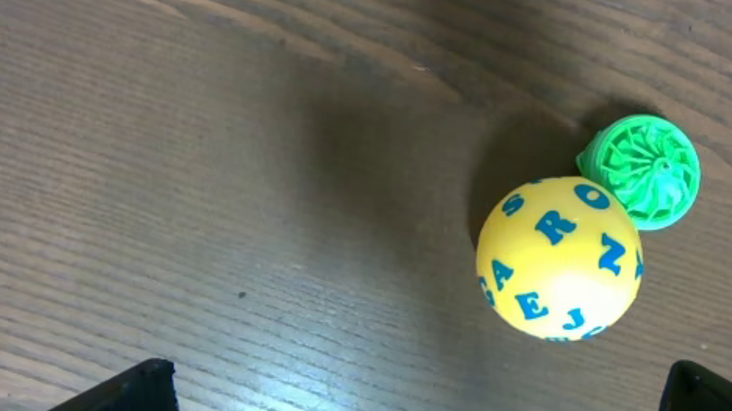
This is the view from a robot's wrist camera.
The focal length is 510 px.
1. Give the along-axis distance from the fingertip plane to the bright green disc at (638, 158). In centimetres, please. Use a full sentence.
Along the tool axis, the bright green disc at (638, 158) sits beyond the tool tip by 13.6 centimetres.
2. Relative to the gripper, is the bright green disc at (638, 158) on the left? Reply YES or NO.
NO.
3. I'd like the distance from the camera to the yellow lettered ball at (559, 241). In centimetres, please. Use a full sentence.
The camera sees the yellow lettered ball at (559, 241) at a depth of 18.1 centimetres.
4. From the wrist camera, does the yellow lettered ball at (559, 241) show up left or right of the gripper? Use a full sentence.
To line up with the yellow lettered ball at (559, 241), the gripper must shift right.
